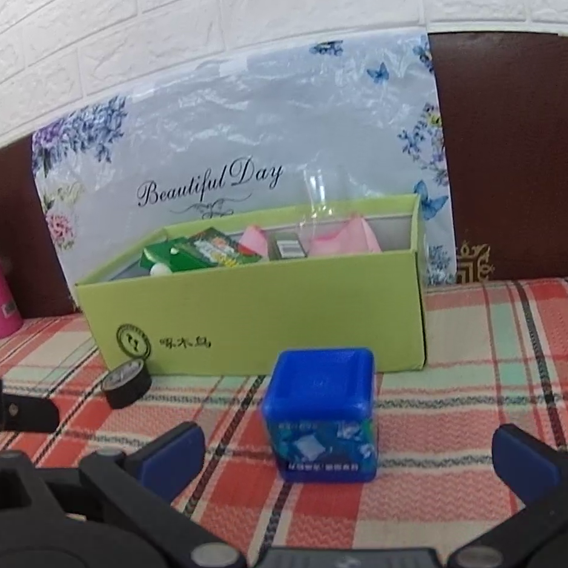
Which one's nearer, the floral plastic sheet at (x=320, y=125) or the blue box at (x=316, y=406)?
The blue box
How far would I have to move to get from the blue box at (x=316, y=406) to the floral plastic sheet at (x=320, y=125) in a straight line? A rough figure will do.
11 in
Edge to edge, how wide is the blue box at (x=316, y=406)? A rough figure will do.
2 in
